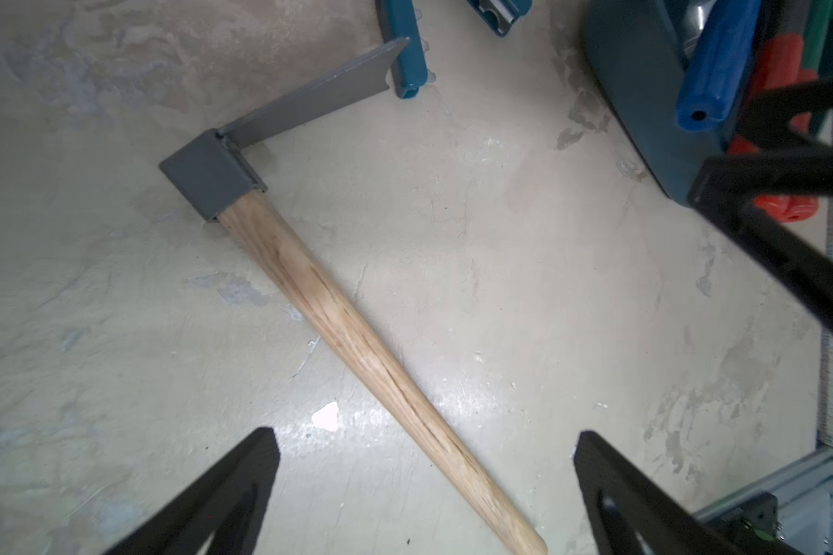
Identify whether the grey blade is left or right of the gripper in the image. left
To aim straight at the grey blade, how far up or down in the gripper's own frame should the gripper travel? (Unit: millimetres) up 95 millimetres
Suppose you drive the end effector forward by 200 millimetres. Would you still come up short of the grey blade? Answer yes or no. no
